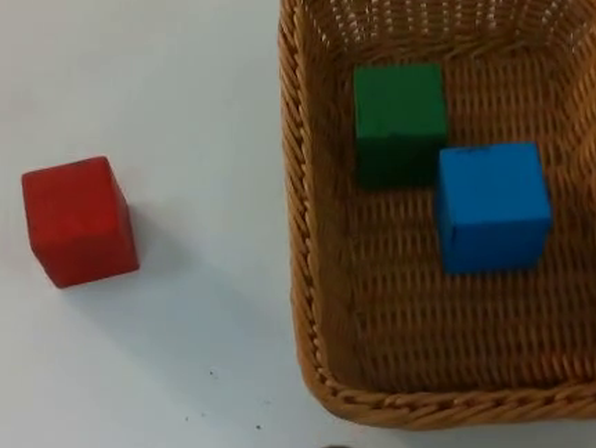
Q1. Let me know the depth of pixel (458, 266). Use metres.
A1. 0.457 m

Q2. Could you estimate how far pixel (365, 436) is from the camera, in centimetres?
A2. 43.2 cm

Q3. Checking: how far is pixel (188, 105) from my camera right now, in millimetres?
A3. 554 mm

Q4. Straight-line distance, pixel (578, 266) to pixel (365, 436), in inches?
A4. 6.0 in

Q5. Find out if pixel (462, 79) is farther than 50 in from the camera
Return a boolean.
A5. false

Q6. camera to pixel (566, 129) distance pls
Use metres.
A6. 0.512 m

